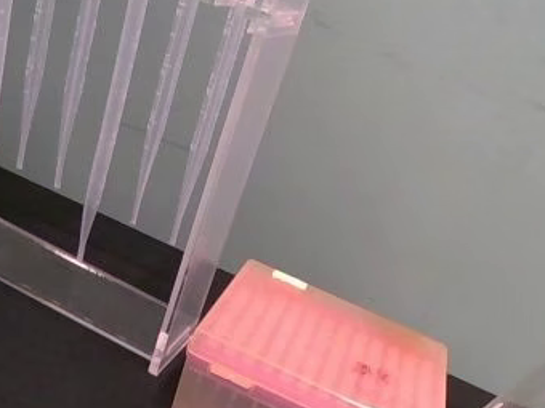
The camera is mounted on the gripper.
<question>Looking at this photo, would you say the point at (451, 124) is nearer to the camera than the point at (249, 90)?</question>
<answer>no</answer>
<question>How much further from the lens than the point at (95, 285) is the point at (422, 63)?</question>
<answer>28 cm</answer>
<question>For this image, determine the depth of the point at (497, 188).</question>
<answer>64 cm</answer>
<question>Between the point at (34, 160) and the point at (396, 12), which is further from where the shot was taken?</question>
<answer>the point at (34, 160)</answer>
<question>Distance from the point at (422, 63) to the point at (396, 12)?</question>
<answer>5 cm</answer>
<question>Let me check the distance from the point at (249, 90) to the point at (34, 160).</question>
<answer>60 cm</answer>
